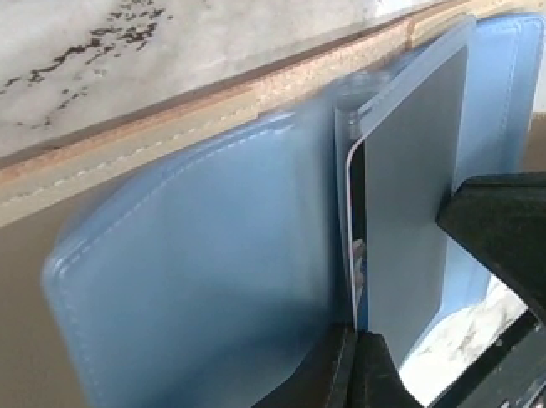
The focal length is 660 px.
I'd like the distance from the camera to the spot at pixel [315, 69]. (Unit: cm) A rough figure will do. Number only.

12

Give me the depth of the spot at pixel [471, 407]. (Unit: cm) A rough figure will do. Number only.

29

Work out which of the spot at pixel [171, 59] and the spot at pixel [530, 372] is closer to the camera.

spot at pixel [171, 59]

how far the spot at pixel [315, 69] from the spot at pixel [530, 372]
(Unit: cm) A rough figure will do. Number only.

27

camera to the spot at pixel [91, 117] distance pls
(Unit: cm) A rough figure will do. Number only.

10

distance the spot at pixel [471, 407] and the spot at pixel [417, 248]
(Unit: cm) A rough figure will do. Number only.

16

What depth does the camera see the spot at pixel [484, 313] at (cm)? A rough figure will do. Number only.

24

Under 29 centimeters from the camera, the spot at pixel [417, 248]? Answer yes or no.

Yes

